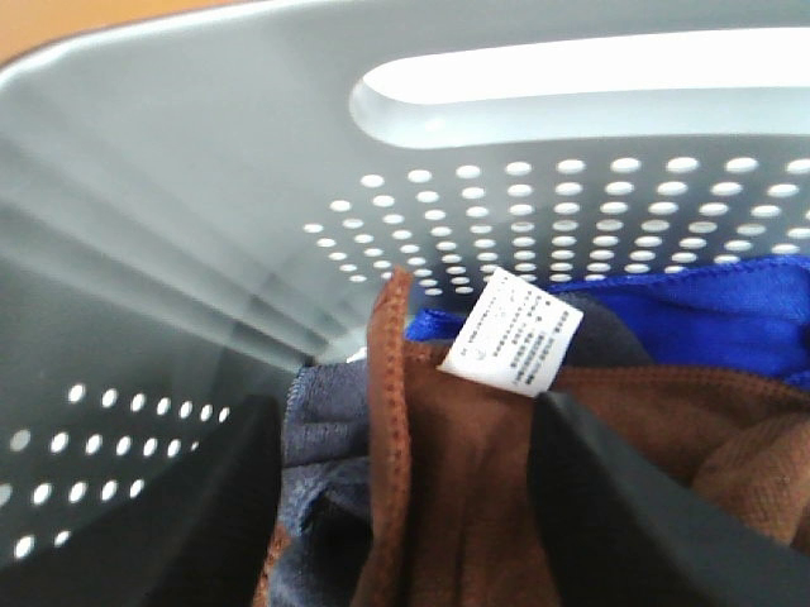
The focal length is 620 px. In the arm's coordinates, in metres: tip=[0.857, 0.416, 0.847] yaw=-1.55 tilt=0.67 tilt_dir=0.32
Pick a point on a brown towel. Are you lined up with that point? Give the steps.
Brown towel: pixel (468, 481)
Where the gripper would land if lowered vertically: (408, 440)
Gap right in the picture ≈ 0.010 m
Gap up in the picture ≈ -0.008 m
Picture right, in the arm's axes = (cos(yaw), sin(yaw)) = (cos(-1.55), sin(-1.55)) = (0.021, -1.000)
Picture up, in the arm's axes = (-sin(yaw), cos(yaw)) = (1.000, 0.021)
Move = gap right * picture right + gap up * picture up = 0.010 * (0.021, -1.000) + (-0.008) * (1.000, 0.021) = (-0.008, -0.010) m
New position = tip + move = (0.857, 0.416) + (-0.008, -0.010) = (0.849, 0.406) m
Distance to move = sqrt((-0.008)^2 + (-0.010)^2) = 0.013 m
Lined up (within 0.02 m)? 0.013 < 0.02, so yes
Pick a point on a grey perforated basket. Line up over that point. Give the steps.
Grey perforated basket: pixel (191, 191)
Where the gripper would land if lowered vertically: (408, 440)
Gap right in the picture ≈ -0.043 m
Gap up in the picture ≈ 0.049 m
Picture right, in the arm's axes = (cos(yaw), sin(yaw)) = (cos(-1.55), sin(-1.55)) = (0.021, -1.000)
Picture up, in the arm's axes = (-sin(yaw), cos(yaw)) = (1.000, 0.021)
Move = gap right * picture right + gap up * picture up = -0.043 * (0.021, -1.000) + 0.049 * (1.000, 0.021) = (0.048, 0.044) m
New position = tip + move = (0.857, 0.416) + (0.048, 0.044) = (0.905, 0.460) m
Distance to move = sqrt(0.048^2 + 0.044^2) = 0.065 m
Lined up to begin with (within 0.02 m)? 0.065 >= 0.02, so no
